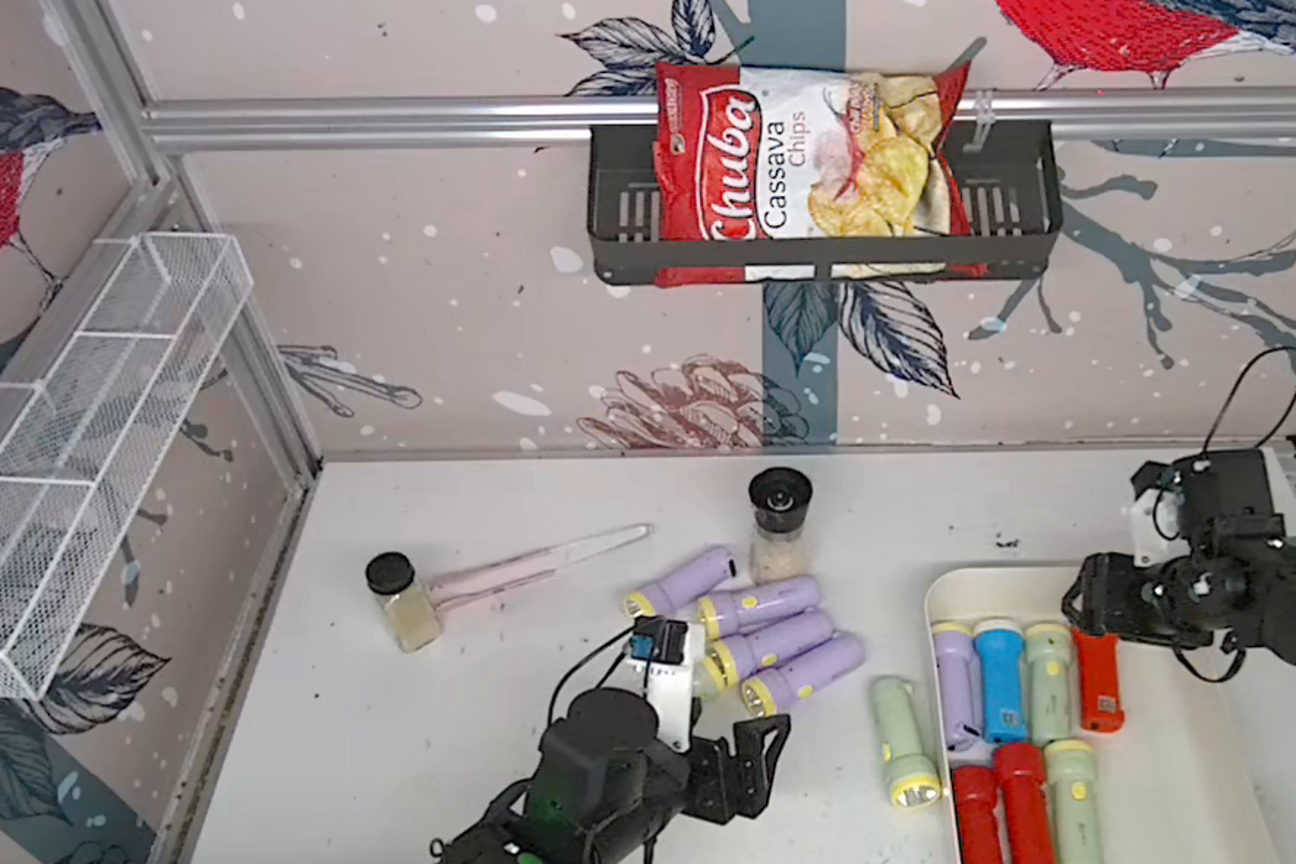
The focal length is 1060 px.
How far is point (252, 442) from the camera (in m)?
1.190
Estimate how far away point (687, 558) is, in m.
1.115
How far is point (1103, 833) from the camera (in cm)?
92.2
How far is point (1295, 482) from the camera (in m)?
1.237
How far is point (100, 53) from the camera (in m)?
0.884
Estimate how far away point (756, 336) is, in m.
1.167
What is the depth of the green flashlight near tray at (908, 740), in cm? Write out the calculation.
True span ~ 13.1 cm
Edge pixels: (898, 671), (917, 809)
Span in the image = sqrt((917 - 898)**2 + (809 - 671)**2) = 139 px
Depth = focal length * true span / span in the image = 1060 * 13.1 / 139 = 99.9 cm
